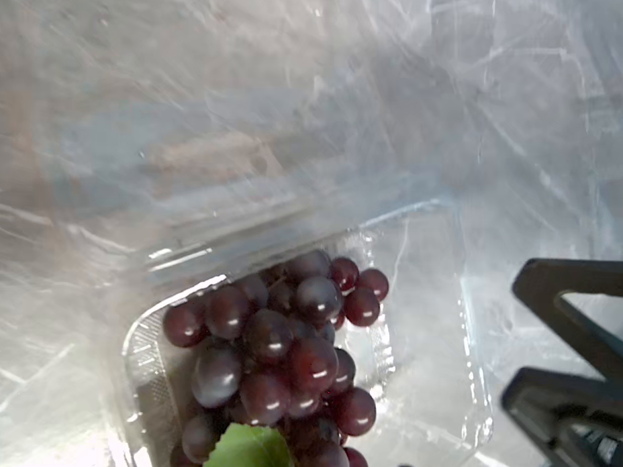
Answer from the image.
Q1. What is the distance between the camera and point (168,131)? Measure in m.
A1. Roughly 0.199 m from the viewpoint.

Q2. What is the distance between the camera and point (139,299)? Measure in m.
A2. Roughly 0.193 m from the viewpoint.

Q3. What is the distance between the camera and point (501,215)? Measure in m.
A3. Roughly 0.328 m from the viewpoint.

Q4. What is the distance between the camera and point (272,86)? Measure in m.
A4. Roughly 0.227 m from the viewpoint.

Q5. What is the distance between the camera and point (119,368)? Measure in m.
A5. Roughly 0.189 m from the viewpoint.

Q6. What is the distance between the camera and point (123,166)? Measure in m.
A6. Roughly 0.189 m from the viewpoint.

